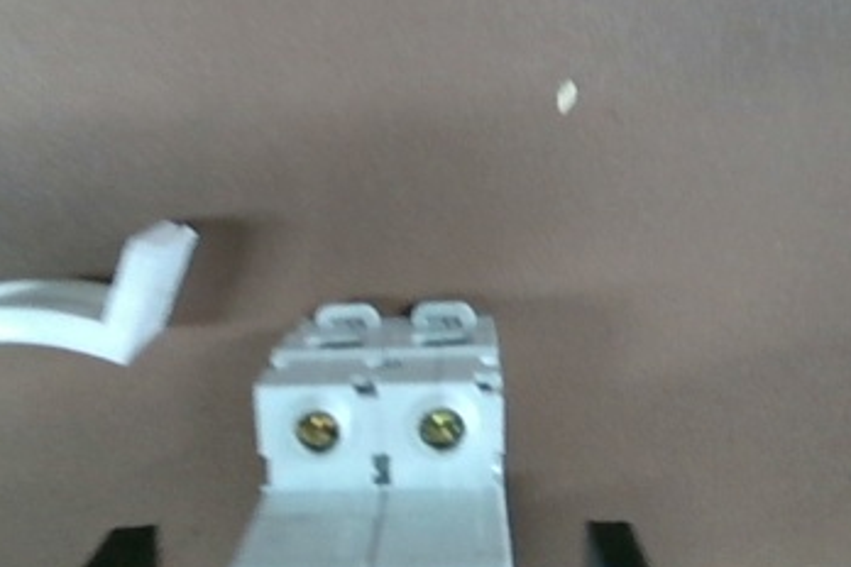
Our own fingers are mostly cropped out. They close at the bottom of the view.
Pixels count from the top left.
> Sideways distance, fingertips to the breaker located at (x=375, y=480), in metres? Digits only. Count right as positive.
0.002
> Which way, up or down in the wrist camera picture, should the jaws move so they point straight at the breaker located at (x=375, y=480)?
up
